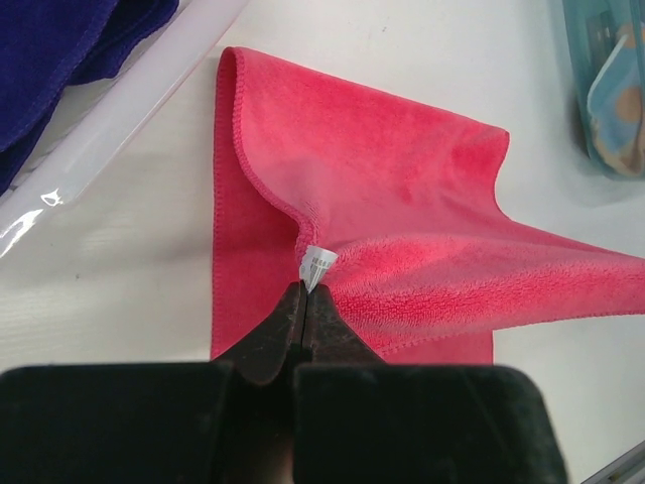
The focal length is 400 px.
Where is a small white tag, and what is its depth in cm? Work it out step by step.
Position in the image: (318, 259)
Opposite edges: (302, 279), (325, 249)
Span in the image = sqrt((325 - 302)^2 + (279 - 249)^2) = 38 px
Real span ≈ 1.3 cm
Distance from the camera = focal length * real span / span in the image = 400 * 1.3 / 38 = 13.7 cm
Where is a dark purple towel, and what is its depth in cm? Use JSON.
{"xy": [58, 44], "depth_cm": 18.9}
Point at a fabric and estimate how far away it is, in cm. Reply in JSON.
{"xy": [359, 171], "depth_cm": 30.7}
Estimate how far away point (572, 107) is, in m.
0.477
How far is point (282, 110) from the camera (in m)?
0.283
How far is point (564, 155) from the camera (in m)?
0.466
